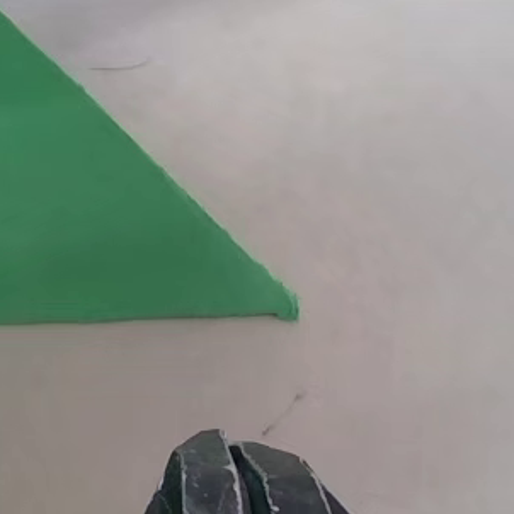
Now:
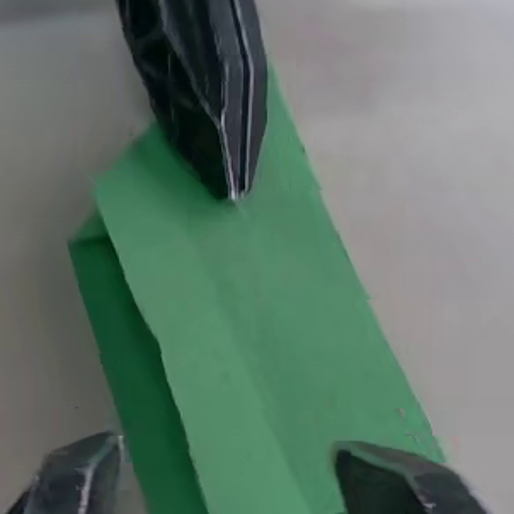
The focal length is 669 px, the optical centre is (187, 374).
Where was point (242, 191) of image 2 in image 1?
moved
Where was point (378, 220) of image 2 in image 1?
[343, 220]
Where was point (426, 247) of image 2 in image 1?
[405, 231]
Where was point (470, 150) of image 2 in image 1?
[442, 103]
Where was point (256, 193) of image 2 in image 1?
moved
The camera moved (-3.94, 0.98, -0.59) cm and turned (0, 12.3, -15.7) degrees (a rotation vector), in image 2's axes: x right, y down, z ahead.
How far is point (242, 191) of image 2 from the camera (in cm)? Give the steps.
In image 1: it moved, so can't triangulate
Depth by eye: about 15.9 cm
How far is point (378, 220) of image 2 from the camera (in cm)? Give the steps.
In image 1: (343, 220)
Lens distortion: small
Corrected for the turn = (343, 220) rotated by (0, -12.3, 15.7) degrees = (233, 252)
Disparity in x = 233 - 378 = -145 px
Pixels from centre = 233 - 187 = 46 px
Depth = (focal length * move right - pixels from centre * move ahead) / disparity = (669 * (-3.94) - 46 * (-0.59)) / (-145) = (-2635.86 - (-27.14)) / (-145) = -2608.72 / (-145) = 18.0 cm
